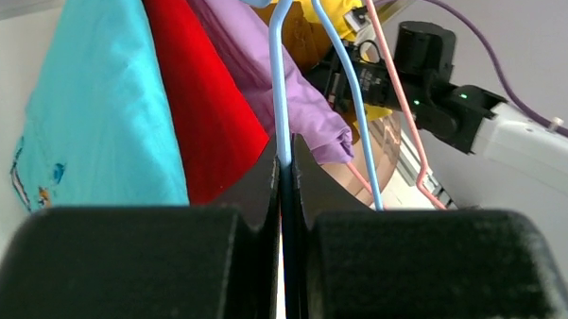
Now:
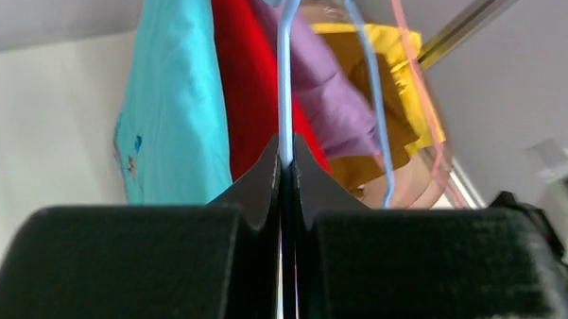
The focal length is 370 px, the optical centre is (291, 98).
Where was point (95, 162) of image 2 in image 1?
out of view
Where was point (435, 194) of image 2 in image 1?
[388, 170]
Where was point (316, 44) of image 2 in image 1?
[264, 34]
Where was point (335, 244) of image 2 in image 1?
on the gripper
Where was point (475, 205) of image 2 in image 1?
[421, 169]
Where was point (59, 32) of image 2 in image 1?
out of view
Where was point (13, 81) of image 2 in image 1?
out of view
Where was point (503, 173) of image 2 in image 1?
hidden
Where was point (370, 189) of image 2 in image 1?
hidden
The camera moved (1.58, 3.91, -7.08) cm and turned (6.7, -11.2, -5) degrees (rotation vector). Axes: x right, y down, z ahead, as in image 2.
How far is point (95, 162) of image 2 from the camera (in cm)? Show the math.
In image 1: out of view, so can't triangulate
Estimated depth ≈ 51.5 cm
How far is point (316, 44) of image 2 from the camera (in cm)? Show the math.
In image 1: (264, 34)
Lens distortion: small
With the camera's turn undone = (264, 34) rotated by (-6.7, 11.2, 5) degrees = (340, 79)
Shift in y = 79 − 44 = 35 px
Pixels from centre = 79 − 98 = -19 px
Depth = (focal length × move down − pixels from centre × move ahead) ÷ shift = (370 × 3.91 − (-19) × (-7.08)) ÷ 35 = (1446.7 − 134.52) ÷ 35 = 1312.18 ÷ 35 = 37.5 cm
